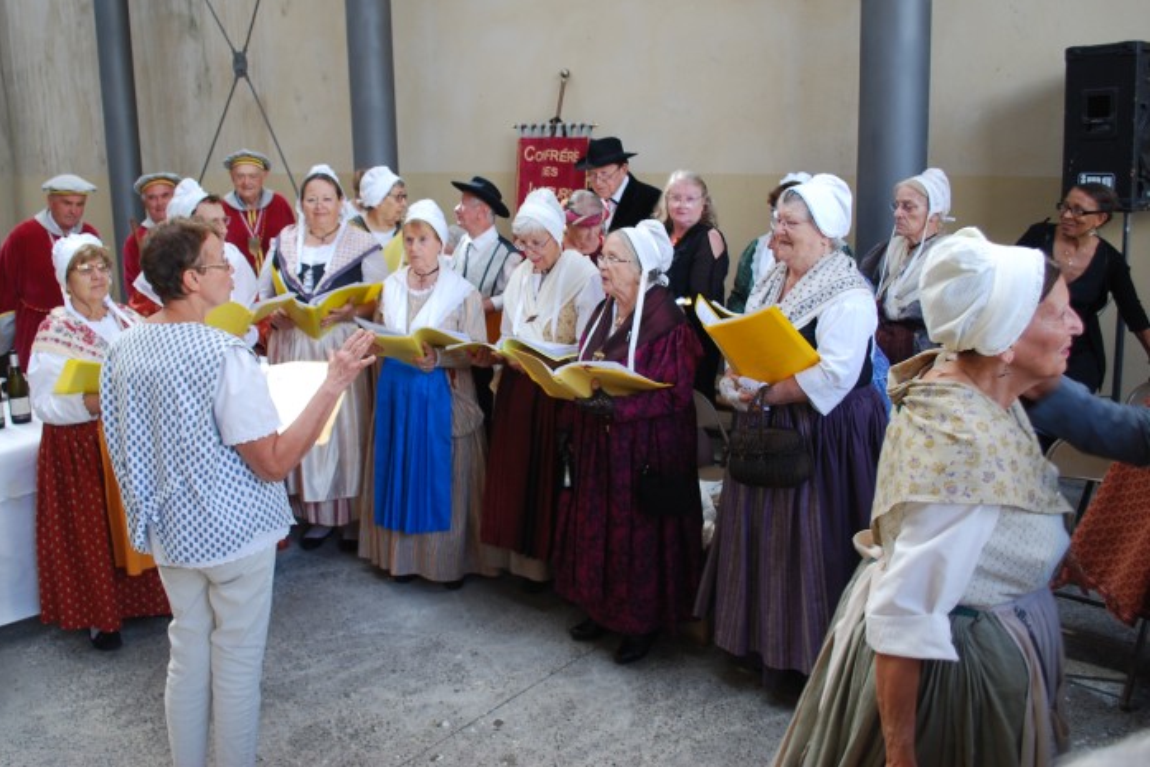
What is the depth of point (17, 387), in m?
4.13
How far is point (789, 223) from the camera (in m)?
3.00
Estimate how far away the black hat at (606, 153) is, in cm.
470.0
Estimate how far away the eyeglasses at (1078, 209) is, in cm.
440.0
